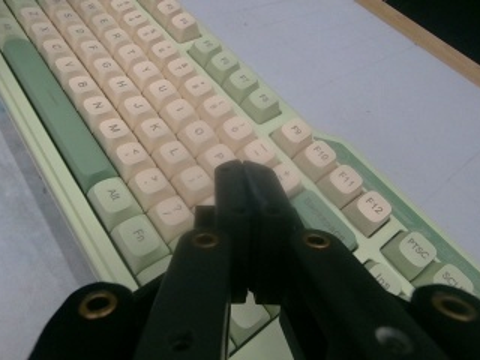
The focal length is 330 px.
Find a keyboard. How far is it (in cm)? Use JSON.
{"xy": [140, 105], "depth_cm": 18.1}
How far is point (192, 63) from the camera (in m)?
0.212
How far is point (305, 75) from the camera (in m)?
0.281
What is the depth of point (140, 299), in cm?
6.5
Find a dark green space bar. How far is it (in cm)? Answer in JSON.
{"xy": [89, 164], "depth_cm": 15.6}
